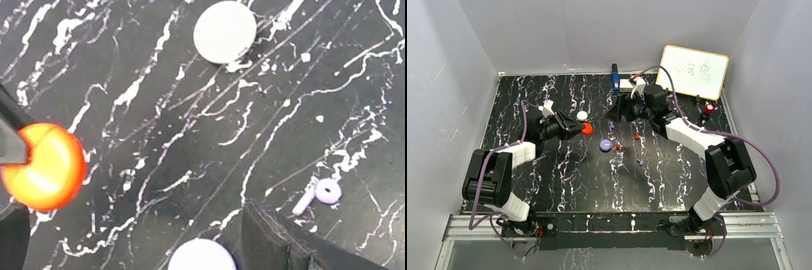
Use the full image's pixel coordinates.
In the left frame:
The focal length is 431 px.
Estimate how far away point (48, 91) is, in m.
0.447
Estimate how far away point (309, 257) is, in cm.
9.2
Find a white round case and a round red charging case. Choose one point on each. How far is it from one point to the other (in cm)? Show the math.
White round case: at (225, 32), depth: about 33.3 cm
Round red charging case: at (41, 165), depth: about 23.6 cm
Difference in the image plane: about 15.5 cm
Depth difference = 33.3 - 23.6 = 9.7 cm
Straight-line distance = sqrt(difference in the image plane^2 + depth difference^2) = sqrt(15.5^2 + 9.7^2) = 18.3 cm
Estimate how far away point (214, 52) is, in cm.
33.7
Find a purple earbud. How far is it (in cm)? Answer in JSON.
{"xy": [321, 193], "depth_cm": 27.2}
